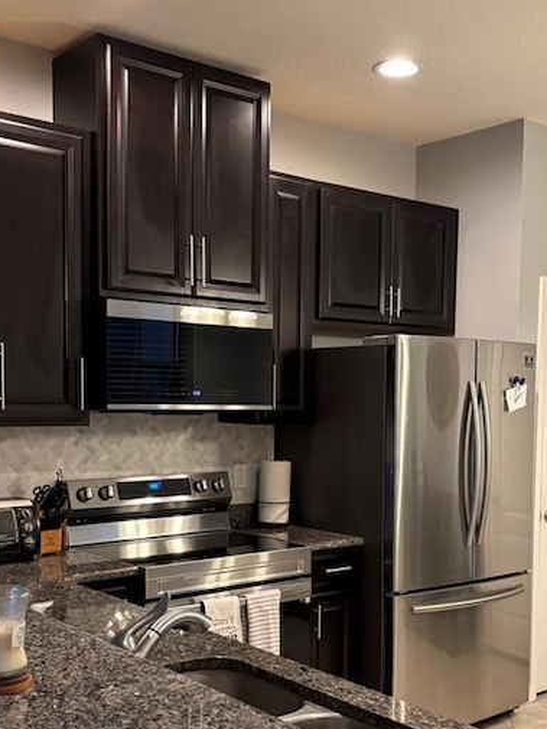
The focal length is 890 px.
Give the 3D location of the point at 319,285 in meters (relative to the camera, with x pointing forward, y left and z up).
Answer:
(3.98, -0.21, 0.34)

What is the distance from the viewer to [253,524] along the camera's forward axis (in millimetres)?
4000

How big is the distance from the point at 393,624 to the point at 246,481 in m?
0.98

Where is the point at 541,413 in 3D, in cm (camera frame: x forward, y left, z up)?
(427, -130, -24)

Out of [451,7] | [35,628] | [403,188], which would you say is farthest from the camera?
[403,188]

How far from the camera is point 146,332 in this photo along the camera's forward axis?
329 cm

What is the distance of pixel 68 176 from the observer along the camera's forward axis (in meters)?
3.20

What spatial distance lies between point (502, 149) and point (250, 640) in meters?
2.56

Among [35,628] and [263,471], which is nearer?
[35,628]

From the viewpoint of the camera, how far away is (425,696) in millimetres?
3605

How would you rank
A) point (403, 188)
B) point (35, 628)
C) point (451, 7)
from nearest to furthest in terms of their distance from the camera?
point (35, 628), point (451, 7), point (403, 188)

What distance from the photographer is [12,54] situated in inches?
136

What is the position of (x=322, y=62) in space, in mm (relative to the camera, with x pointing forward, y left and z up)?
(3530, -192, 1141)

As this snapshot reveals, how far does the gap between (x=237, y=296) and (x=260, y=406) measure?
1.47 feet

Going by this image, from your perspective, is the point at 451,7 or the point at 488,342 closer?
the point at 451,7

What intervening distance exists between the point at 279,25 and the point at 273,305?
1102 millimetres

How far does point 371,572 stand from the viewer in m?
3.57

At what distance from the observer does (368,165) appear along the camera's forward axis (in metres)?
4.54

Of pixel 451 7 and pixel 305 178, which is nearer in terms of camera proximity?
pixel 451 7

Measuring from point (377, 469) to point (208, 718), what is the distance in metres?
2.54

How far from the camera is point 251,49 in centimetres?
342

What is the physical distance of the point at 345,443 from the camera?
373 centimetres

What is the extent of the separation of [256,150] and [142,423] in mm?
1203
